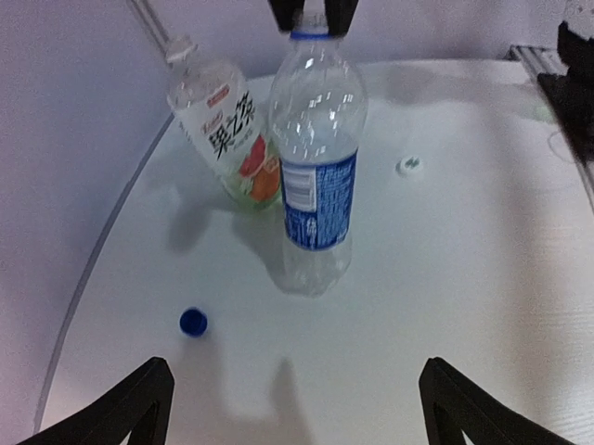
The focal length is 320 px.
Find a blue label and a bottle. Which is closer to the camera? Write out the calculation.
Blue label: at (316, 190), depth ≈ 20.7 cm
Bottle: at (318, 96), depth ≈ 17.5 cm
Comparison: 17.5 < 20.7
Answer: bottle
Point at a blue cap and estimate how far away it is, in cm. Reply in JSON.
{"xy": [192, 320], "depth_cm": 32.4}
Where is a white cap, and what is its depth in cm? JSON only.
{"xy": [180, 46], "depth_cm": 24.5}
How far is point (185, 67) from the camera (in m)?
0.254
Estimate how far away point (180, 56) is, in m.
0.246
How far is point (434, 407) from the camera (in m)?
0.080
